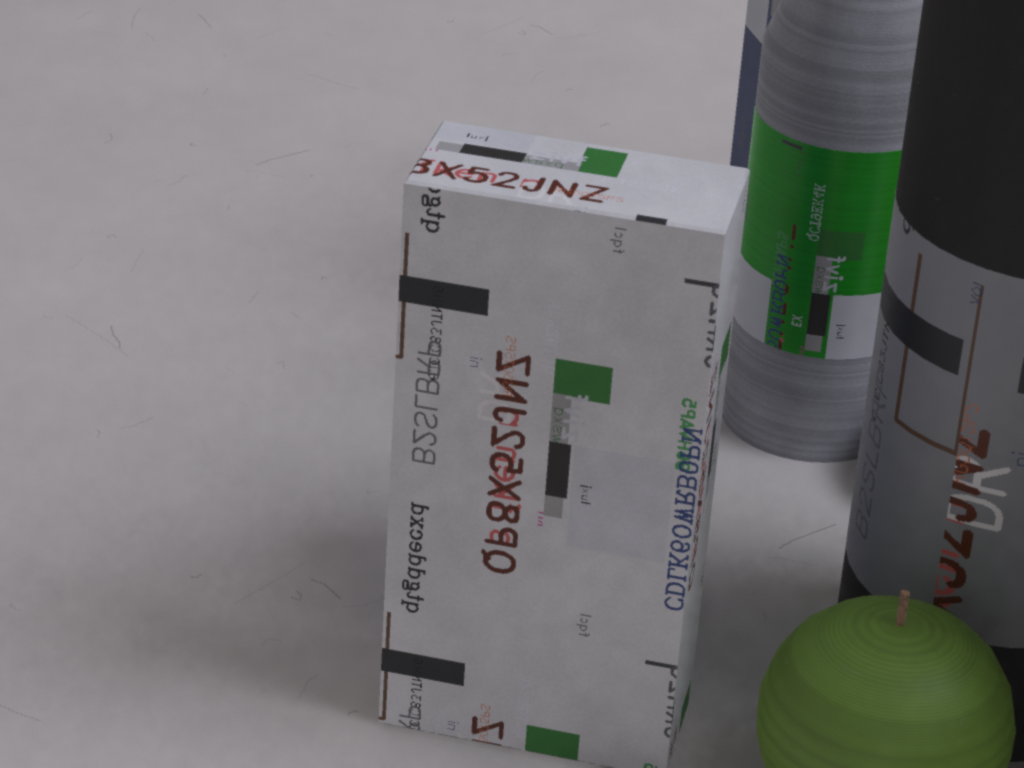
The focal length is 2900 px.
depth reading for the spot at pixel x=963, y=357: 78 centimetres
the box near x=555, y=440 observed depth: 77 centimetres
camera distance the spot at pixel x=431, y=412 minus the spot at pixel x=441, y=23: -50 centimetres
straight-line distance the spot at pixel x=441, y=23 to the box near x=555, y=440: 53 centimetres
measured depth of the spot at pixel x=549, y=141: 77 centimetres
